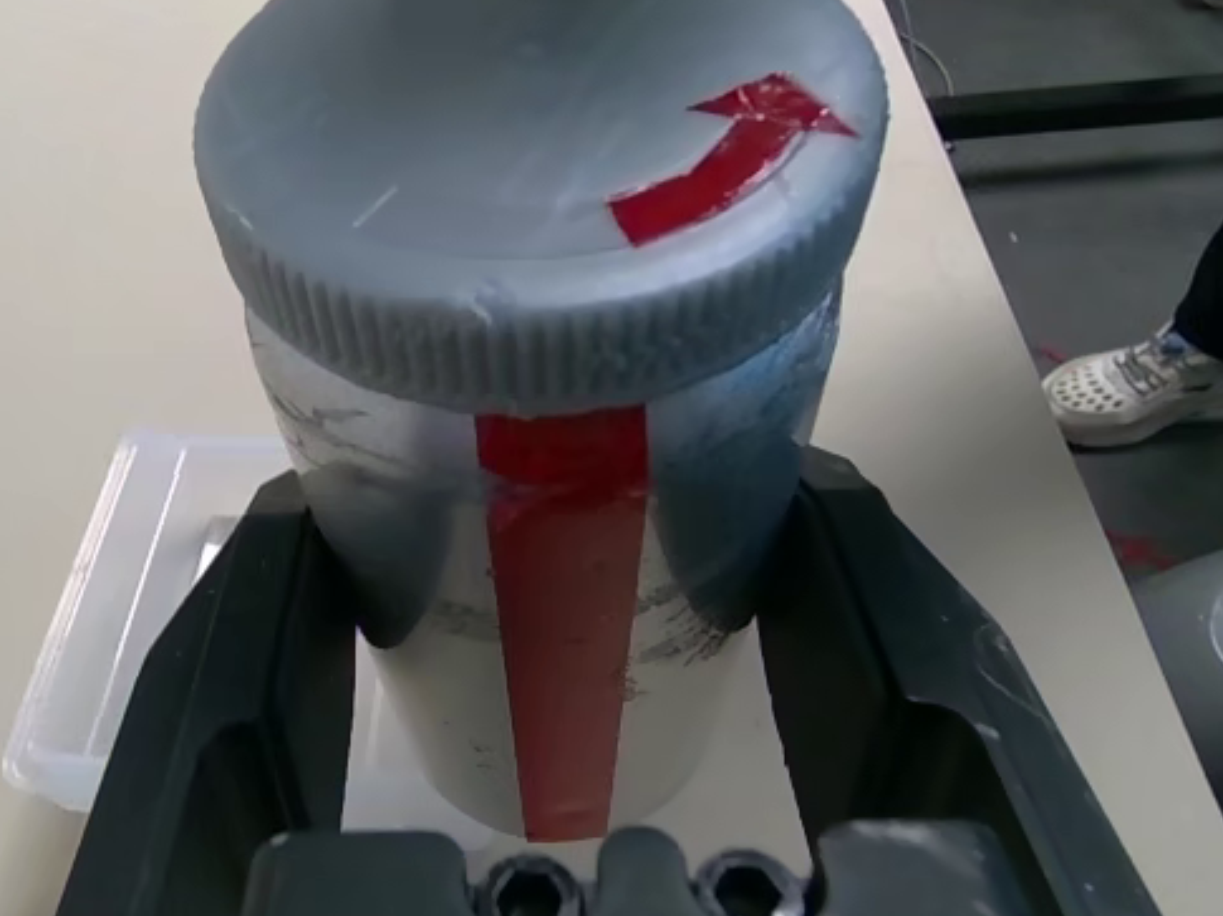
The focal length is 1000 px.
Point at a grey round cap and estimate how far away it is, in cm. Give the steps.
Pixel: (535, 157)
Edges: (203, 189), (884, 132)
Apparent span = sqrt((884 - 203)**2 + (189 - 132)**2) = 683 px
Actual span ~ 4.7 cm
Distance = focal length * actual span / apparent span = 1000 * 4.7 / 683 = 6.9 cm
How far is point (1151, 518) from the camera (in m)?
1.128
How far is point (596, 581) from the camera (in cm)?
8.4
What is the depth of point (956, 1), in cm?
176.1
